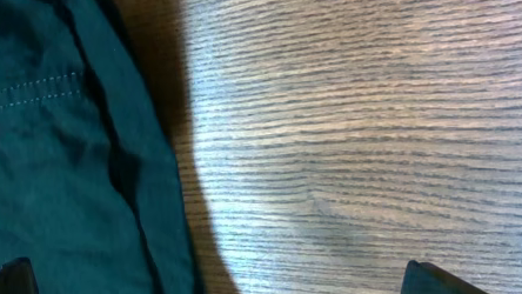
Query: What is the distance that the fingertips are from the dark garment seen at (x=15, y=164)?
(A) 13.1 centimeters
(B) 8.2 centimeters
(C) 5.1 centimeters
Result: (A)
